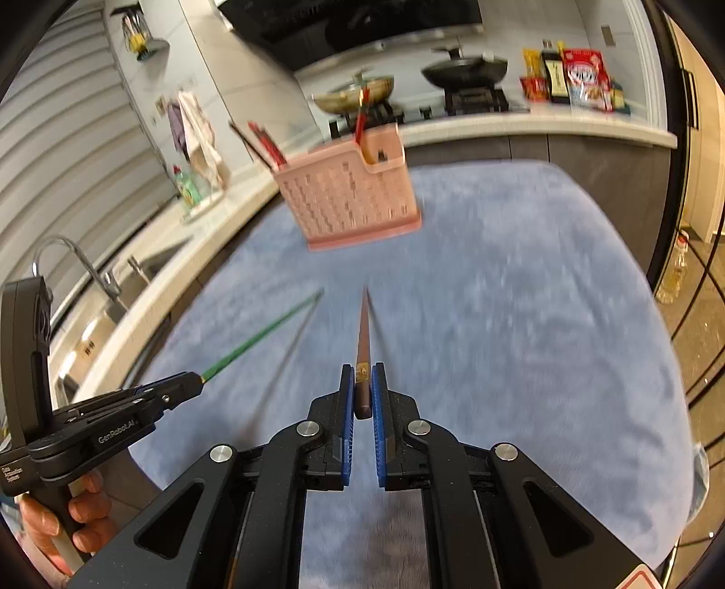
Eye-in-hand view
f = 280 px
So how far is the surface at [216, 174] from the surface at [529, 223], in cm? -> 99.3 cm
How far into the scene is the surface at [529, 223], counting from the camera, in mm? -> 321 mm
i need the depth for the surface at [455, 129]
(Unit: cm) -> 61.2 cm
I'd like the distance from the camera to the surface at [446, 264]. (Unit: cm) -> 31.7 cm
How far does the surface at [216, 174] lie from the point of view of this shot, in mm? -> 844 mm
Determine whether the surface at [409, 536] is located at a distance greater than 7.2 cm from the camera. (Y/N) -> Y
